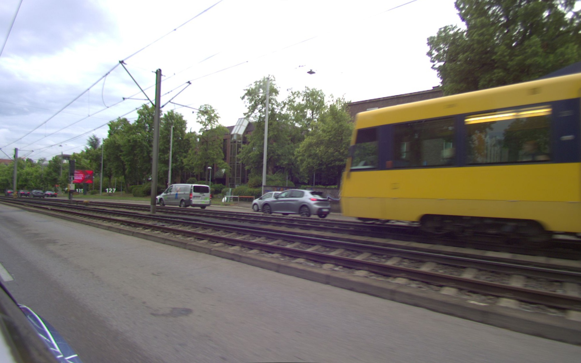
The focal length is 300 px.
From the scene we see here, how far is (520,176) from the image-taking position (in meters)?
6.14

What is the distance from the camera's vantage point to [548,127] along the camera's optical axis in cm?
782

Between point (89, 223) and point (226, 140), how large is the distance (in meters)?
38.5

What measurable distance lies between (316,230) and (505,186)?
5.42 meters

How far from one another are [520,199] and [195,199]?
18.5 m

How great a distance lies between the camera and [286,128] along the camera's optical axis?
126 feet

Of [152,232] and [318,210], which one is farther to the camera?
[318,210]

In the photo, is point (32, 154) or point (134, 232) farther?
point (32, 154)

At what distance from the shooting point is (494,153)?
6.50 m

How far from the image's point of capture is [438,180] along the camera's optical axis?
715 centimetres

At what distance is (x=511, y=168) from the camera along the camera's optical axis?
623cm

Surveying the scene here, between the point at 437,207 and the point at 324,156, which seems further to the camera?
the point at 324,156

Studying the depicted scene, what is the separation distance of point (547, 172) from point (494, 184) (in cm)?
90

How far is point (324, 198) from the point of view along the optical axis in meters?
14.1

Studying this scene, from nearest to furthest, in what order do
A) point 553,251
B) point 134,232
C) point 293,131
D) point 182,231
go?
1. point 553,251
2. point 134,232
3. point 182,231
4. point 293,131

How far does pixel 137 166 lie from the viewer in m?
51.5

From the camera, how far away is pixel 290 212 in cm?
1521

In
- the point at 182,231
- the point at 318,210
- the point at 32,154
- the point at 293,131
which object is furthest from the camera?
the point at 32,154

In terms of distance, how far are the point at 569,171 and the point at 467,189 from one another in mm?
1712

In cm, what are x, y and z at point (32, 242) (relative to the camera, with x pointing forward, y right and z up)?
(865, -726, -174)

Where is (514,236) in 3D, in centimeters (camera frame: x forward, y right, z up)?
(640, 485, -116)

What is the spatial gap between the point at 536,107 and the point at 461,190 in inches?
82.4

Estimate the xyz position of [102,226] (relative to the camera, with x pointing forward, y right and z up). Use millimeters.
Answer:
(11248, -6847, -1657)
